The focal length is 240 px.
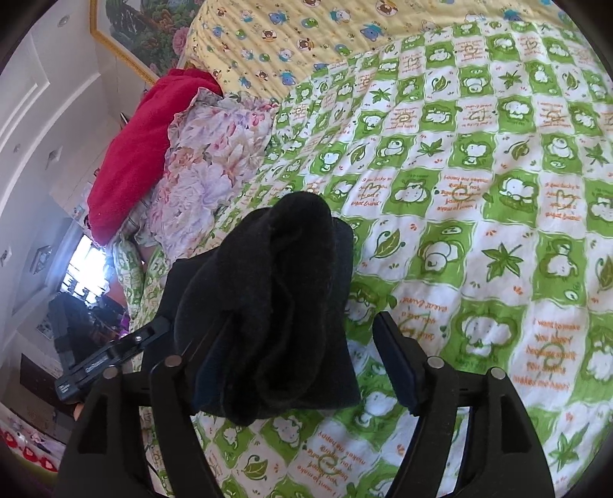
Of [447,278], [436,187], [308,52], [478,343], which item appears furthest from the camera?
[308,52]

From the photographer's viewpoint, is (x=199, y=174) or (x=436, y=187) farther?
(x=199, y=174)

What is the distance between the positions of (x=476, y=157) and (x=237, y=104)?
488 mm

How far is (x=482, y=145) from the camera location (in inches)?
5.28

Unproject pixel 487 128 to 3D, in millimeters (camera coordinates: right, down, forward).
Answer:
(154, -104, 132)

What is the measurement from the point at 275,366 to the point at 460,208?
14.6 centimetres

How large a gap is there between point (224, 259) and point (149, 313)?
434 mm

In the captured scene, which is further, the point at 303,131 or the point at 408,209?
the point at 303,131

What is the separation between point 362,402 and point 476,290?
0.289 feet

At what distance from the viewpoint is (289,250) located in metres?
0.11

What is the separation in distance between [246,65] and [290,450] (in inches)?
23.95

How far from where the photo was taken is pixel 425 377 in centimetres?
6.4

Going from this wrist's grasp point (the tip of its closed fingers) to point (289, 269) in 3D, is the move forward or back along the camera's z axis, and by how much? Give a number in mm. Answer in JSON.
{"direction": "back", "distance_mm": 23}

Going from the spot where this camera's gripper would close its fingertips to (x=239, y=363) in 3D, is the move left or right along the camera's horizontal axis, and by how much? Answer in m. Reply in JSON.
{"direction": "left", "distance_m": 0.029}

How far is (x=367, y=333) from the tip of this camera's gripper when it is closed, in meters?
0.04

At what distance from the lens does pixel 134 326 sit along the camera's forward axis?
0.46 meters

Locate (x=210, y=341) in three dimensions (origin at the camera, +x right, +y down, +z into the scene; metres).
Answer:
(-0.036, 0.034, 0.080)

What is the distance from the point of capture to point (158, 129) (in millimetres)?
435

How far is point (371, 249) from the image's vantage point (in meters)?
0.17

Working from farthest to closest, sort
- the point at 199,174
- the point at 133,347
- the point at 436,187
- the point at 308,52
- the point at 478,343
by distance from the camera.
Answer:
1. the point at 199,174
2. the point at 308,52
3. the point at 133,347
4. the point at 436,187
5. the point at 478,343

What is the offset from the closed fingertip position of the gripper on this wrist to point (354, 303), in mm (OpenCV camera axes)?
(32, -3, 22)

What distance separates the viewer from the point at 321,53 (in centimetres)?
30.8

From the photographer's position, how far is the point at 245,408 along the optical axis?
0.285 ft

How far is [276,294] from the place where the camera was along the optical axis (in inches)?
3.94

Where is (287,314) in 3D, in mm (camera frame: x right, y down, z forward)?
(-7, 27, 98)

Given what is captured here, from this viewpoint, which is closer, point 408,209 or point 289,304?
point 289,304

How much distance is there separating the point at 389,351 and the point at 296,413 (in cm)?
9.0
